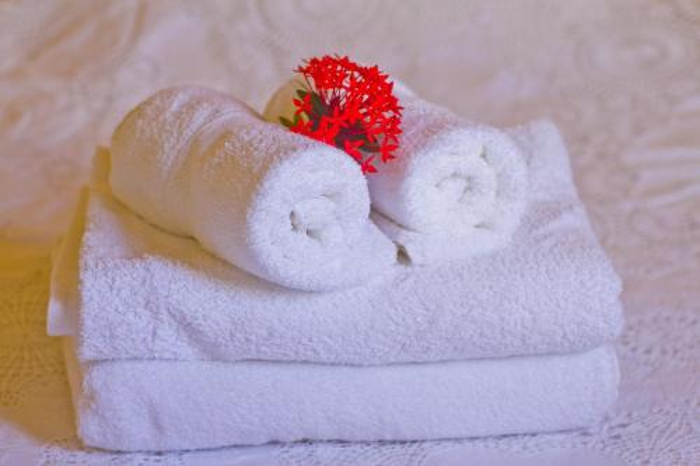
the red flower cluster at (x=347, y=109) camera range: 41.6 inches
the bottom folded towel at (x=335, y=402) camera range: 41.4 inches
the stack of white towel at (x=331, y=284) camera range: 40.1 inches
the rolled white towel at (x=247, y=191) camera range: 39.1 inches
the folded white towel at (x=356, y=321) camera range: 40.6 inches
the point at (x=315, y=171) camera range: 39.4 inches
